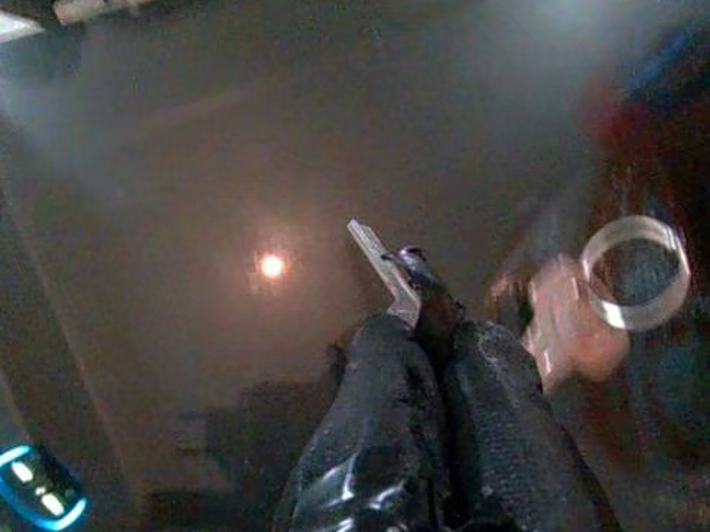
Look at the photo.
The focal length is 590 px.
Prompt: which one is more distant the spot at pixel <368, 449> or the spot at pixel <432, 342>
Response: spot at pixel <432, 342>

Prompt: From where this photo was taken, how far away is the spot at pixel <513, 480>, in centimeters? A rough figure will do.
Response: 6

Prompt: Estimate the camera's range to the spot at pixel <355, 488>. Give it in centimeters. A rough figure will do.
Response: 6

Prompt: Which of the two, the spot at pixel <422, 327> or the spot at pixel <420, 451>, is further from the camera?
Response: spot at pixel <422, 327>

